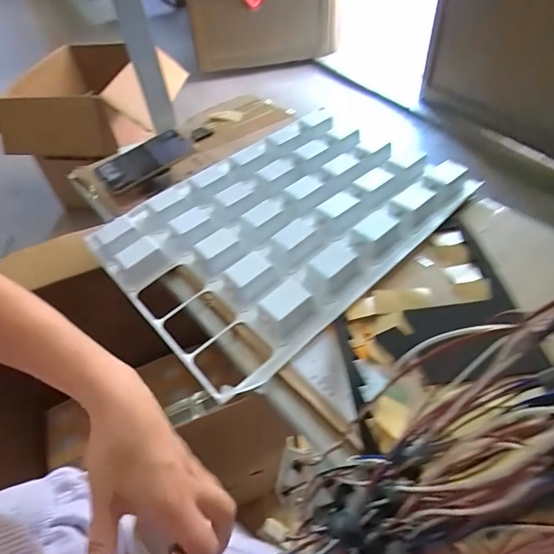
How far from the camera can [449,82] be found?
1.879 m

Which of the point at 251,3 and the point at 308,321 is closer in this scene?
the point at 308,321

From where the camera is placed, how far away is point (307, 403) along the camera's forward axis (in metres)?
0.418

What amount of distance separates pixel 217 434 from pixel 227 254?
0.872 ft

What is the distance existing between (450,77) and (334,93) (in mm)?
615

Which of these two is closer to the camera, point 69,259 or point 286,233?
point 286,233

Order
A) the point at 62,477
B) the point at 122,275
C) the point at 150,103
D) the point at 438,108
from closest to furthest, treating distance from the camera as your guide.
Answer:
the point at 62,477
the point at 122,275
the point at 150,103
the point at 438,108

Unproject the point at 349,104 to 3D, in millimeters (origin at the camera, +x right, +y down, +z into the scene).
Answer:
(316, -750, 1696)

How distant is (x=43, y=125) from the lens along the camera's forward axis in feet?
4.166

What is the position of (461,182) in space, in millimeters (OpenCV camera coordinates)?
(277, -142, 584)

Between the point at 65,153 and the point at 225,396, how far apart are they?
4.156ft

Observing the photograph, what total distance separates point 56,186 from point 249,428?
4.483 feet

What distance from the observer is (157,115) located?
1623mm

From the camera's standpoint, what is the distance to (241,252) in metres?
0.532

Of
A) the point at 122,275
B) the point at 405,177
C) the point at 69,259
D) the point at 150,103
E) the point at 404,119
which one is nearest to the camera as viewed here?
the point at 122,275

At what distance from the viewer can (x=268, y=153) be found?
661mm

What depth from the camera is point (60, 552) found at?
31.1 cm

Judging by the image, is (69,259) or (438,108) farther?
(438,108)

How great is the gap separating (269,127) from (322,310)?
452 millimetres

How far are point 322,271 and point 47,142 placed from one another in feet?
4.123

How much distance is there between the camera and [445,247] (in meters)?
0.529

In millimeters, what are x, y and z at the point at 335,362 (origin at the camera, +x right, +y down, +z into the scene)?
(65, 95, 433)

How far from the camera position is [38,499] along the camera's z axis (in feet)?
1.182
